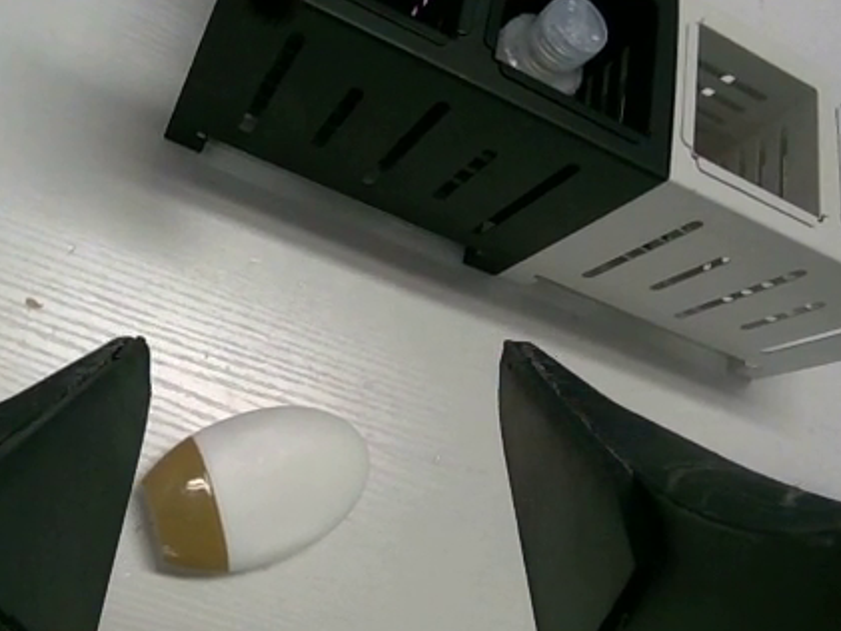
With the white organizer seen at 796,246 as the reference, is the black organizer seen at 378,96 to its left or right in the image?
left
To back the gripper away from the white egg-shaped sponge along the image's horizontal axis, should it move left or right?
right
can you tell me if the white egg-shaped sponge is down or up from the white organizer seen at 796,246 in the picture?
down
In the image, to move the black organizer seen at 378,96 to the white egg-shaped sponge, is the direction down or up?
down
